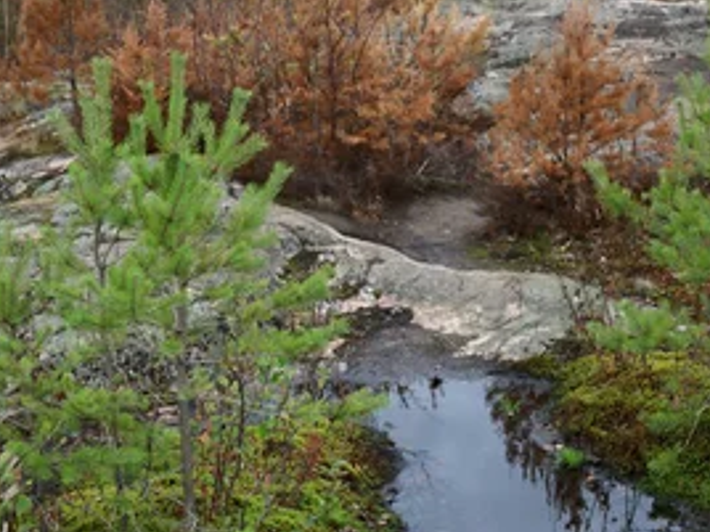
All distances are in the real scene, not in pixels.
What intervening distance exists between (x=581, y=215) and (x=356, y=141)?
9.54 feet

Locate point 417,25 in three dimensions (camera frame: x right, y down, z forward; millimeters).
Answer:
(830, -3143, 14496)

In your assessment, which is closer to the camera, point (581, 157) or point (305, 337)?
point (305, 337)

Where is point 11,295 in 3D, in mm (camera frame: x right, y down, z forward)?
(-1197, 106, 3935)

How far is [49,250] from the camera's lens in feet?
13.2

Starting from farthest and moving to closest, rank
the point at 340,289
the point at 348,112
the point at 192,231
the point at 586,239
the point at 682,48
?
1. the point at 682,48
2. the point at 348,112
3. the point at 586,239
4. the point at 340,289
5. the point at 192,231

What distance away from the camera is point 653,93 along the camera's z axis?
11887 millimetres

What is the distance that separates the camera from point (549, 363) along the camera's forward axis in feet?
24.9

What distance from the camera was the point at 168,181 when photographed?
12.9ft

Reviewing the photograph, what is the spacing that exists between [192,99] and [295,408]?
11047mm

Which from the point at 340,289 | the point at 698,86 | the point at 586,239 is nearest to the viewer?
the point at 698,86

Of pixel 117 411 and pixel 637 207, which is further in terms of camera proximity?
pixel 637 207

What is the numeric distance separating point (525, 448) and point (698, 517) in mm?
1276

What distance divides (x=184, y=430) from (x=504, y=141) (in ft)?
26.8

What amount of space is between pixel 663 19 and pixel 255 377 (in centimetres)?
1942

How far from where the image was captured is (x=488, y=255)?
36.4ft

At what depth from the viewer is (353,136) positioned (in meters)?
13.2

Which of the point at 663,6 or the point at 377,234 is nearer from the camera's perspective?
the point at 377,234

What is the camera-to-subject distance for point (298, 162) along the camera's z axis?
1318 cm

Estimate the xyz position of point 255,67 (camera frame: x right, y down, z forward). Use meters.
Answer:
(-1.24, -2.50, 14.14)

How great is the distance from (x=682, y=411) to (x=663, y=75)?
13839mm

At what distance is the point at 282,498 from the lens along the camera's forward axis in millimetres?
5216

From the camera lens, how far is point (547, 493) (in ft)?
19.1
